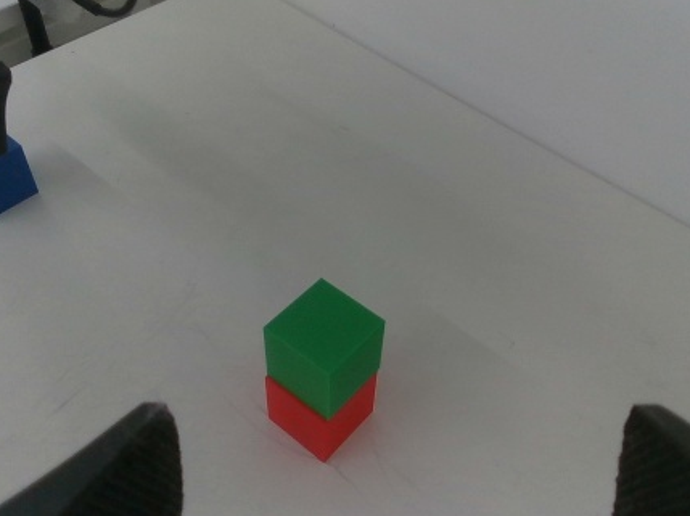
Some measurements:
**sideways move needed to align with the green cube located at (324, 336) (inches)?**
left 1.2 in

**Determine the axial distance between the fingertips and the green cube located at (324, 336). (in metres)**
about 0.271 m

